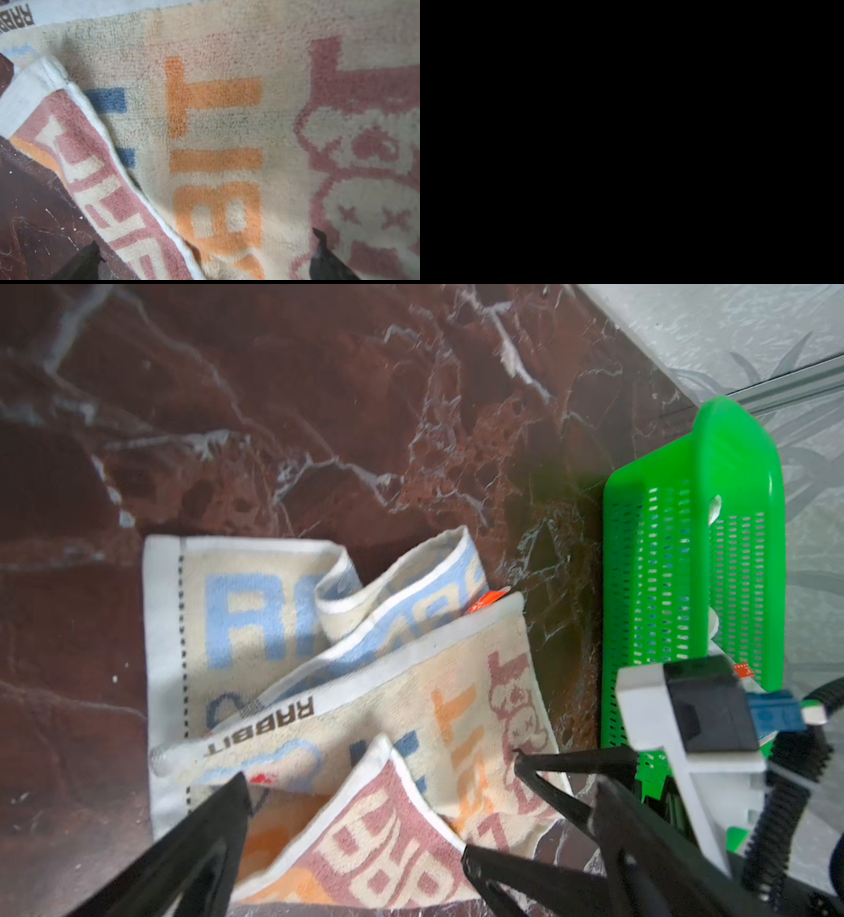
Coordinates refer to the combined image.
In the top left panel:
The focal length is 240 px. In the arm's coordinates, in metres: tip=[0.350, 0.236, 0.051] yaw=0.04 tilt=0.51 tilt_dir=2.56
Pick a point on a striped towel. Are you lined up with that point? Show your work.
Striped towel: at (237, 126)
Spot straight below the gripper: (215, 227)
Error right in the image ≈ 0.009 m
Error up in the image ≈ 0.046 m
Image right, in the arm's axes = (cos(yaw), sin(yaw)) = (cos(0.04), sin(0.04)) = (0.999, 0.040)
Image up, in the arm's axes = (-sin(yaw), cos(yaw)) = (-0.040, 0.999)
Move = error right × image right + error up × image up = 0.009 × (0.999, 0.040) + 0.046 × (-0.040, 0.999) = (0.007, 0.046) m
Target = tip + move = (0.350, 0.236) + (0.007, 0.046) = (0.357, 0.282) m
Length of the move = √(0.007² + 0.046²) = 0.047 m
Lined up (within 0.02 m)? 0.047 ≥ 0.02, so no
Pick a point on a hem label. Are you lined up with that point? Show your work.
Hem label: at (10, 20)
Spot straight below the gripper: (215, 227)
Error right in the image ≈ -0.112 m
Error up in the image ≈ 0.094 m
Image right, in the arm's axes = (cos(yaw), sin(yaw)) = (cos(0.04), sin(0.04)) = (0.999, 0.040)
Image up, in the arm's axes = (-sin(yaw), cos(yaw)) = (-0.040, 0.999)
Move = error right × image right + error up × image up = -0.112 × (0.999, 0.040) + 0.094 × (-0.040, 0.999) = (-0.116, 0.089) m
Target = tip + move = (0.350, 0.236) + (-0.116, 0.089) = (0.234, 0.325) m
Length of the move = √((-0.116)² + 0.089²) = 0.146 m
Lined up (within 0.02 m)? 0.146 ≥ 0.02, so no
